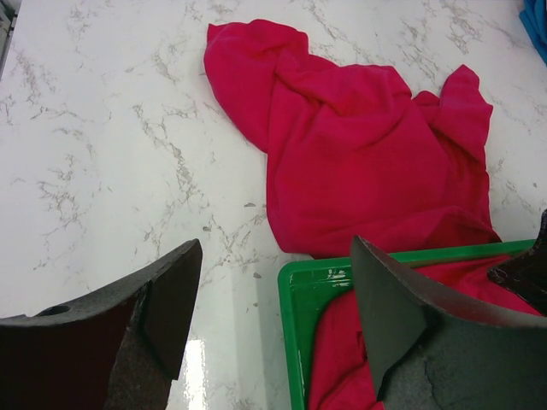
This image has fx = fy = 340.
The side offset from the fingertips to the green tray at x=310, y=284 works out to 4.0 centimetres to the right.
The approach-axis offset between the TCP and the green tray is 10.1 centimetres.
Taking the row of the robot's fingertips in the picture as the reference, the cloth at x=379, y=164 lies above it.
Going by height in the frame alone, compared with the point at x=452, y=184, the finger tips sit lower.
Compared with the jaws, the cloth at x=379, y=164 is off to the right.
